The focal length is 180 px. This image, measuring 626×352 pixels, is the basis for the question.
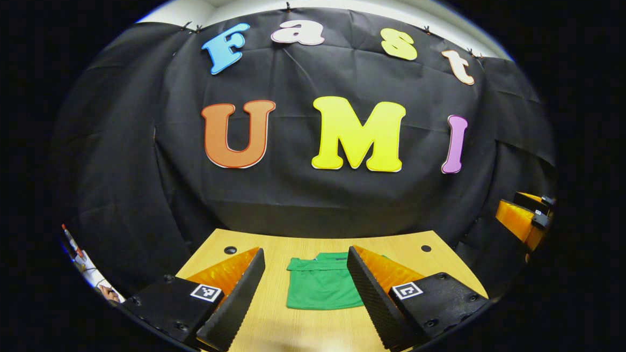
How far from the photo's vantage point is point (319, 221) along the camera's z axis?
1.867 feet

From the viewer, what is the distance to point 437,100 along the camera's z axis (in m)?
0.428

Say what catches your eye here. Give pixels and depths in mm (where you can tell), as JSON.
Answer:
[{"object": "tabletop", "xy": [267, 327]}, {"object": "folded shirt", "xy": [322, 285], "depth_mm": 347}]

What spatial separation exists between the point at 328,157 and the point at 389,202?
0.278 m

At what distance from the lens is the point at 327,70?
0.445 meters

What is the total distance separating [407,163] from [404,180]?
66 mm

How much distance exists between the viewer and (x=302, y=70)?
0.449m

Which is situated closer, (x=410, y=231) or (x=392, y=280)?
(x=392, y=280)

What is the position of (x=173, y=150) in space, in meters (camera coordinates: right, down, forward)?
(-0.510, -0.111, 0.468)

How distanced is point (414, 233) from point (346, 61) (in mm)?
770

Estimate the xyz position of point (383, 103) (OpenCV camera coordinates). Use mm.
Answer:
(223, -260, 464)

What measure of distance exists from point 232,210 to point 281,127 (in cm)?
36.4

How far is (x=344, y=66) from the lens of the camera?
1.434 feet

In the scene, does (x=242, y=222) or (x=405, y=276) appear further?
(x=242, y=222)

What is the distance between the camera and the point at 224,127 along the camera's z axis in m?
0.494

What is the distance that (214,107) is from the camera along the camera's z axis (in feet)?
1.554

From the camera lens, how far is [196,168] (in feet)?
1.692

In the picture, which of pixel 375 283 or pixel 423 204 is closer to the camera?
pixel 375 283
